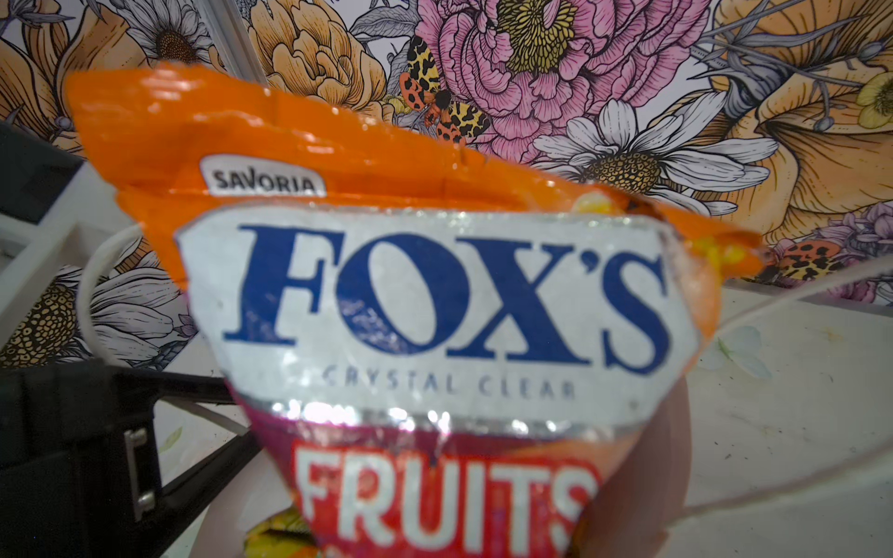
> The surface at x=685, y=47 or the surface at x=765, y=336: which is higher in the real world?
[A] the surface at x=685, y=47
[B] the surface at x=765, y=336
[A] the surface at x=685, y=47
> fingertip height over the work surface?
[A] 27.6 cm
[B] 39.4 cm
[A] 27.6 cm
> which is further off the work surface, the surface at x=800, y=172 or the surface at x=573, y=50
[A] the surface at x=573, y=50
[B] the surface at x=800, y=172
[A] the surface at x=573, y=50
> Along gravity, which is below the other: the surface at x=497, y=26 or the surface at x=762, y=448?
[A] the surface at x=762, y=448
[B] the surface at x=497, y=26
[A] the surface at x=762, y=448
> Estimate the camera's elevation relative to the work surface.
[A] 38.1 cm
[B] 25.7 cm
[A] 38.1 cm
